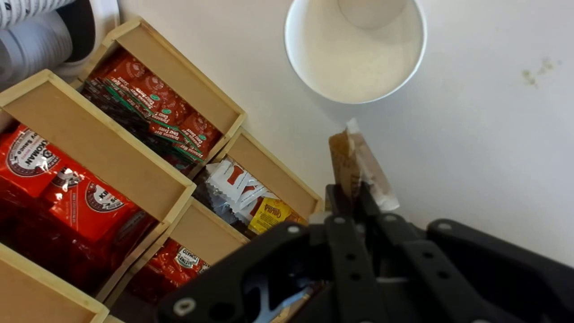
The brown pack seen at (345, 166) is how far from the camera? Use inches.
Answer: 6.2 inches
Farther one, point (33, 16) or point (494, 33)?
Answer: point (33, 16)
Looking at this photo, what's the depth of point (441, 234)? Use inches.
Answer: 4.6 inches
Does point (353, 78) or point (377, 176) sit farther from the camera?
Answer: point (353, 78)
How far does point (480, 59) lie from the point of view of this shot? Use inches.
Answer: 11.6 inches
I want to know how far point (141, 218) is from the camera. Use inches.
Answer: 12.5 inches
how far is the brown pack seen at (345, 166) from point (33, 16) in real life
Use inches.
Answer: 14.4 inches
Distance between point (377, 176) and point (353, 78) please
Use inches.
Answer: 4.7 inches
